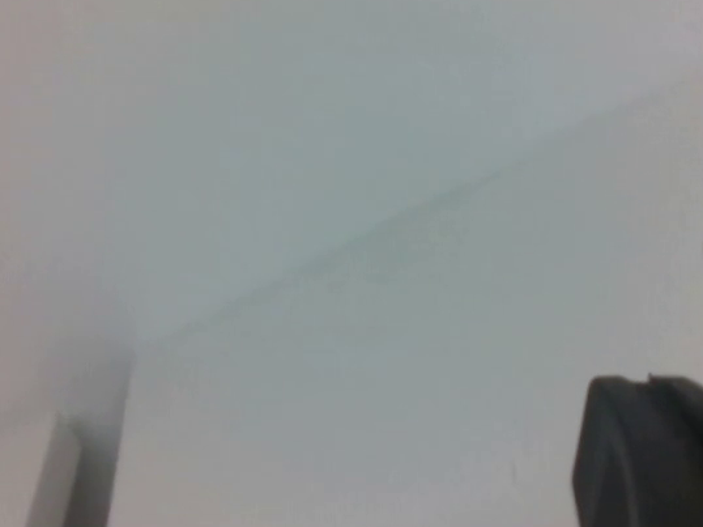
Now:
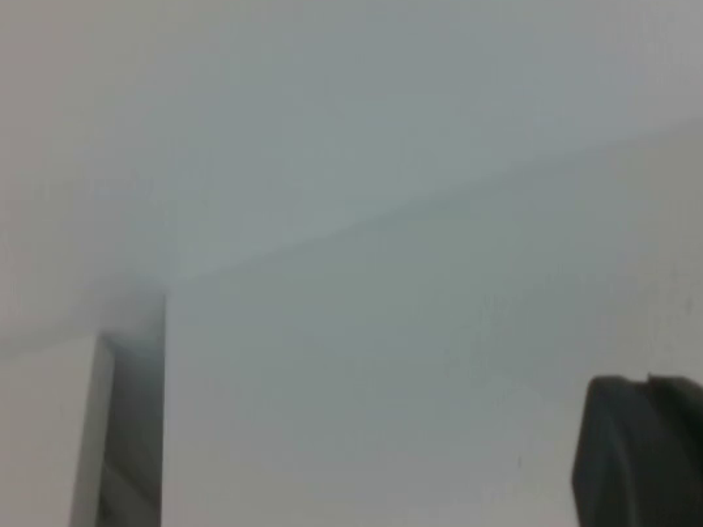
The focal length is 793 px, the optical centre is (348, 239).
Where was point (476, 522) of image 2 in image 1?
out of view
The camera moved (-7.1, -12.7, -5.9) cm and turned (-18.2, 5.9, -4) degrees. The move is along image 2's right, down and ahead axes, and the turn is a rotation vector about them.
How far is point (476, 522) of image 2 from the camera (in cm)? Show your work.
Same point in image 1: out of view, so can't triangulate
Depth by eye ≈ 47.6 cm
